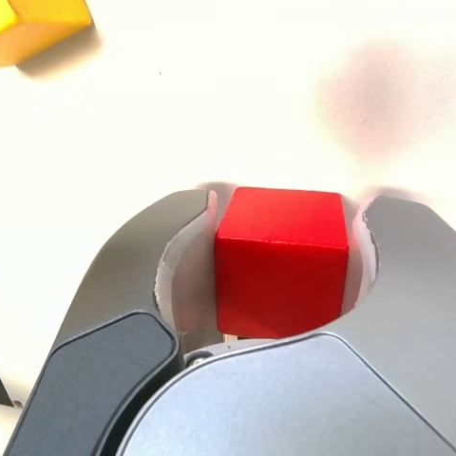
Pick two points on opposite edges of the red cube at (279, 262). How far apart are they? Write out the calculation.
Actual size ≈ 3.9 cm
Endpoints: (215, 260), (346, 266)
Size in the image = √((346 - 215)² + (266 - 260)²) = 131 px
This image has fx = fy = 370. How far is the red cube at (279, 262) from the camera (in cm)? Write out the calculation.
Depth = focal length · actual size / size in the image = 370 · 3.9 / 131 = 11.0 cm
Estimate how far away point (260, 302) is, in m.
0.12
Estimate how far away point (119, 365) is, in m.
0.07
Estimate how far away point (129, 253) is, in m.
0.09
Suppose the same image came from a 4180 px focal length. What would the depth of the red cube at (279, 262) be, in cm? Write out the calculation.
Depth = focal length · actual size / size in the image = 4180 · 3.9 / 131 = 124.4 cm
